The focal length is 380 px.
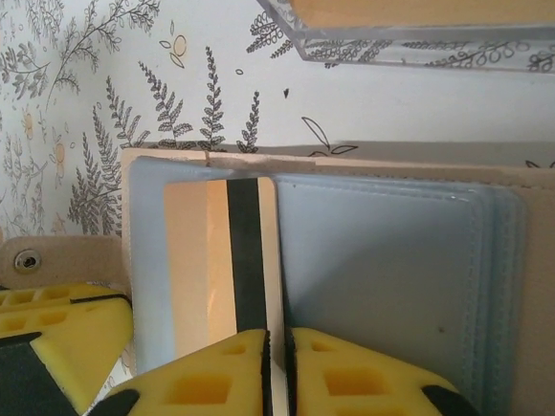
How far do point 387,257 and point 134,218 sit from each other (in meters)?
0.110

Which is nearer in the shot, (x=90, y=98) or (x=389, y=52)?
(x=389, y=52)

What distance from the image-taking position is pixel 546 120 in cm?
6.5

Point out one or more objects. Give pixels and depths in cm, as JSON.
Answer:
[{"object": "orange card", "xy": [195, 262], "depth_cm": 12.2}]

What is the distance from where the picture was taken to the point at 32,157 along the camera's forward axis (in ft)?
0.810

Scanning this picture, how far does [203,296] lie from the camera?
0.121m

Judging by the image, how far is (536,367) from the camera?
6.5 centimetres

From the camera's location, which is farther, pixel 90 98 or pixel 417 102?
pixel 90 98

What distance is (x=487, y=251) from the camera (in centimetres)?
6.7

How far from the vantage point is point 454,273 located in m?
0.071

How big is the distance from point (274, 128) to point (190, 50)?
0.158ft

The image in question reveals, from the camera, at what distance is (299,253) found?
0.096 m

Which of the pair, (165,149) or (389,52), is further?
(165,149)

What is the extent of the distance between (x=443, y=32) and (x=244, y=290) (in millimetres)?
80

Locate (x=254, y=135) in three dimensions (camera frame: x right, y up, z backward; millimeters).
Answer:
(-7, 22, -111)

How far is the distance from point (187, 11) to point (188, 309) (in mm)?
102

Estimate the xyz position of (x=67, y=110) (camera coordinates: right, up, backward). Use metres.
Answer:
(-0.115, 0.054, -0.201)

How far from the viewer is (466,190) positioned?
68 millimetres
